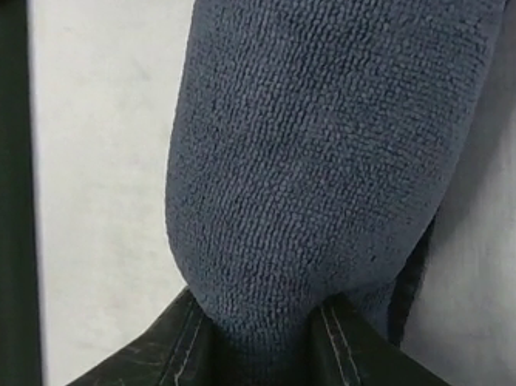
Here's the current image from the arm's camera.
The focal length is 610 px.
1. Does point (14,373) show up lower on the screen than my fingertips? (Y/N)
Y
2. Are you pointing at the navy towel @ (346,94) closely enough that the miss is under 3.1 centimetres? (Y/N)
N
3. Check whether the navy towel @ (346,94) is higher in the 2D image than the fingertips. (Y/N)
Y
